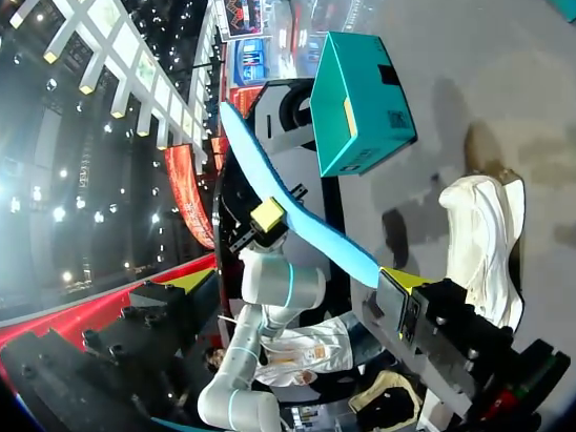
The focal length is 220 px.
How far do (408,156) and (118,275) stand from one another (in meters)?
6.356

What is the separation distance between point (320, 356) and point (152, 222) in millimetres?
6246

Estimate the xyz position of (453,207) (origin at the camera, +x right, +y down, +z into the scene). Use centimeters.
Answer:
(19.7, -0.5, 21.3)

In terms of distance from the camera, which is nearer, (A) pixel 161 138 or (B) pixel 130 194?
(B) pixel 130 194

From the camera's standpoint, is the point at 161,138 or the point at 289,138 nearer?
the point at 289,138

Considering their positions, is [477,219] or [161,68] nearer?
[477,219]

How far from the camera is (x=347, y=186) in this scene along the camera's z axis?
2.982 ft

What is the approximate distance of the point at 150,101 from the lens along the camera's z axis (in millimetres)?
5083

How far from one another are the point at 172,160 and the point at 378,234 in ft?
22.376

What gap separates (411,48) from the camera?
0.306 m

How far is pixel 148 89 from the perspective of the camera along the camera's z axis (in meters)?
4.960

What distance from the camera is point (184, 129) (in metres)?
6.550

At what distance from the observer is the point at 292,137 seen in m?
0.844

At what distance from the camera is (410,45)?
0.999 ft

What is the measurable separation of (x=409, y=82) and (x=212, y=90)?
8.166m

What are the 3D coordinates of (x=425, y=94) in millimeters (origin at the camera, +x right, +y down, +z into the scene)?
(263, -228, 320)

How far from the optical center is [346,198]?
3.089 ft
